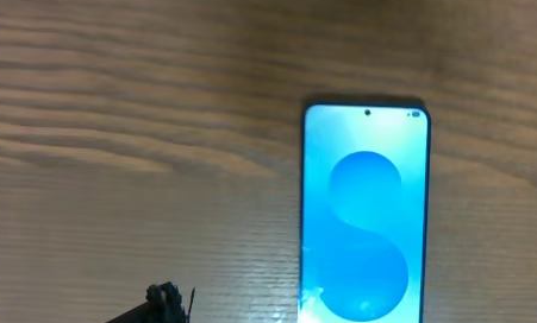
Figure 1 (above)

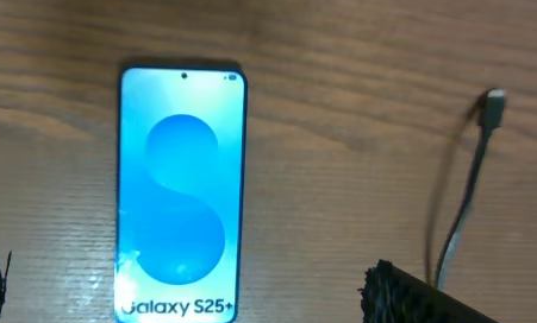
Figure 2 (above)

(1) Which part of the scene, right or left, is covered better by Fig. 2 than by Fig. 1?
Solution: right
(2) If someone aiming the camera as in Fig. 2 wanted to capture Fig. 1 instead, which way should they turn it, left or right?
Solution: left
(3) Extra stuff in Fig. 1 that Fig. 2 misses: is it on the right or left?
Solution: left
